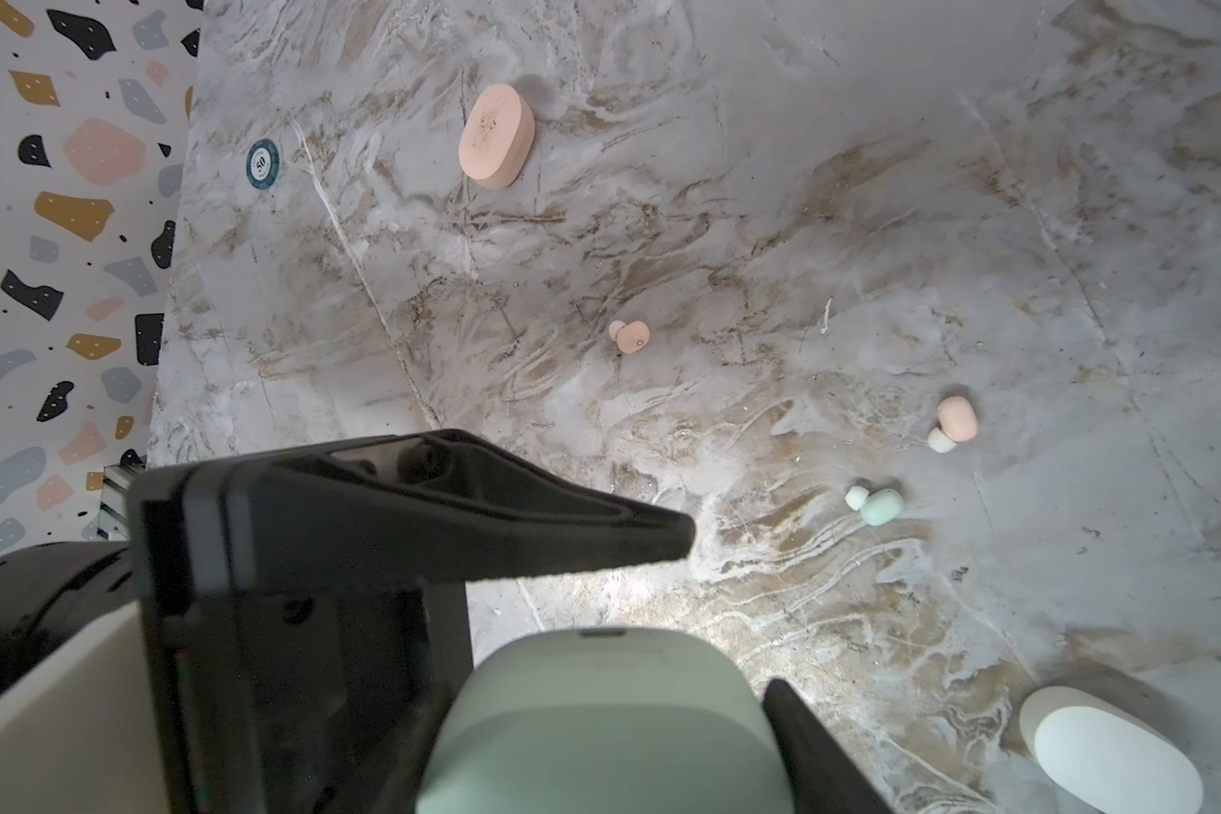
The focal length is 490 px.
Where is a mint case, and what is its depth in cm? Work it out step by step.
Location: (604, 750)
Endpoints: (434, 747), (778, 747)
Size in the image = 778 - 434 = 344 px
Real size ≈ 5.3 cm
Distance = focal length · real size / size in the image = 490 · 5.3 / 344 = 7.5 cm
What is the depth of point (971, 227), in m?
0.248
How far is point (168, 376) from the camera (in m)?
0.508
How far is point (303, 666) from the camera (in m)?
0.095
